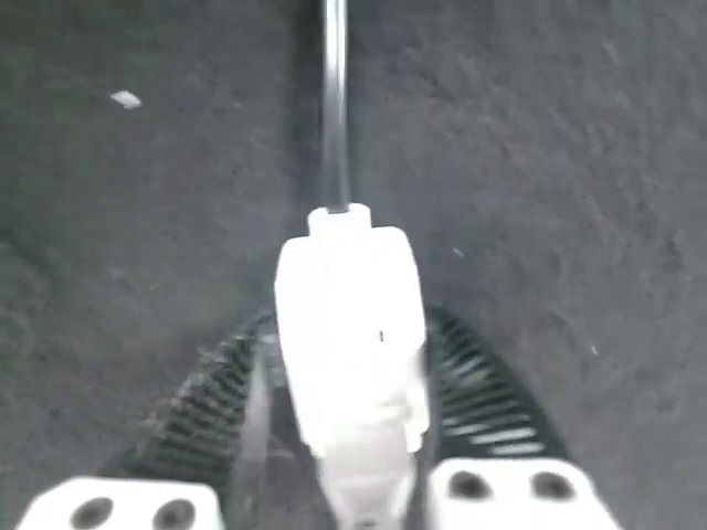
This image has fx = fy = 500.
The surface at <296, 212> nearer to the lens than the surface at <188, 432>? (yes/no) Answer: no
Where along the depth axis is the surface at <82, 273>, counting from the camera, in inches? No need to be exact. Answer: 4 inches
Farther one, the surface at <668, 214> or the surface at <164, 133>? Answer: the surface at <668, 214>
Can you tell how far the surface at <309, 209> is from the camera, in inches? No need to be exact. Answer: 4 inches
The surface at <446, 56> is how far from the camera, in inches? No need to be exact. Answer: 4 inches
